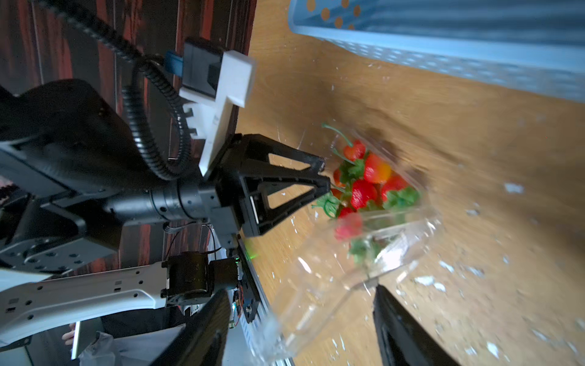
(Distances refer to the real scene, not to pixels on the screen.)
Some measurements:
Distance, the spot at pixel column 103, row 160 to the spot at pixel column 406, row 170? Somewhere around 22.6 centimeters.
Would you say the spot at pixel column 103, row 160 is behind the spot at pixel column 535, row 169, depth-wise, from the camera's view? Yep
When you look at this photo, can you tell me which of the two, the spot at pixel column 515, row 339 or the spot at pixel column 406, row 170, is positioned farther away from the camera that took it? It's the spot at pixel column 406, row 170.
Give me the direct distance from the spot at pixel column 515, row 339 to the spot at pixel column 346, row 110. Straight line: 20.1 centimeters.
I want to know how far the spot at pixel column 216, row 192 is from the camera. Roughly 15.1 centimeters from the viewpoint.
please estimate depth for the spot at pixel column 440, row 180 Approximately 14.8 centimeters.
Please tell me the depth of the spot at pixel column 346, row 110 as seen from the camera. Approximately 22.3 centimeters.
